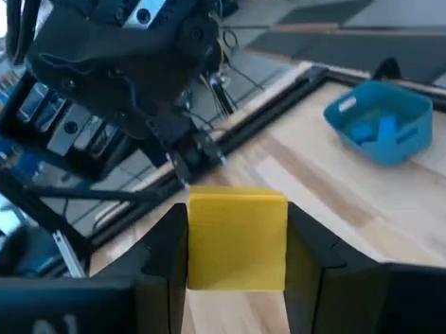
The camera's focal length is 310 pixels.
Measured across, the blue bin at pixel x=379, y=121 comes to 0.175m.
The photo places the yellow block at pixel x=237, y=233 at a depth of 0.090m.
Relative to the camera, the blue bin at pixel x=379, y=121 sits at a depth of 0.517m.
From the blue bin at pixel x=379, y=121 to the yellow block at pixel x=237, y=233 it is 0.535m.
